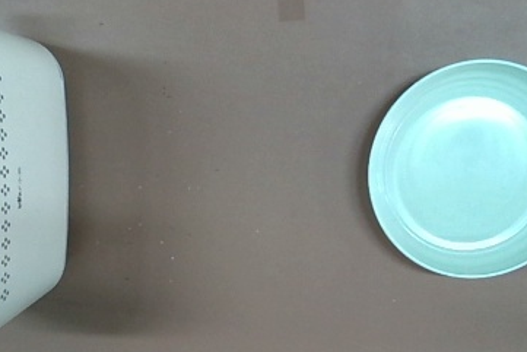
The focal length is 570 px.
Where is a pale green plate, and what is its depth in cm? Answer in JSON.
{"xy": [481, 151], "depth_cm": 52.4}
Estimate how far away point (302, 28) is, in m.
0.518
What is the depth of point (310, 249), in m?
0.553
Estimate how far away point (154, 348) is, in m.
0.578
